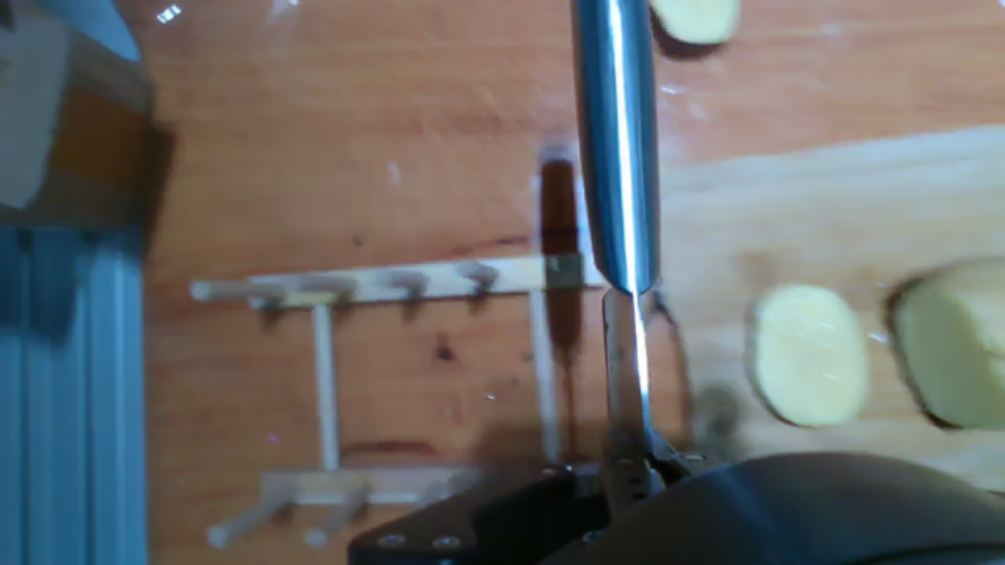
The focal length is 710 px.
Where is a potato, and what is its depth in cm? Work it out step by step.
Pixel: (811, 358)
Opposite edges: (810, 286), (810, 426)
Span in the image = 426 - 286 = 140 px
Actual span ≈ 7.0 cm
Distance from the camera = focal length · actual span / span in the image = 710 · 7.0 / 140 = 35.5 cm
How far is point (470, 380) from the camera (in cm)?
37.7
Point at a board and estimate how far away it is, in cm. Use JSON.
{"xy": [842, 217], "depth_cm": 37.5}
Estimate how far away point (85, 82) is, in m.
0.329
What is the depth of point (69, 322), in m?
0.387
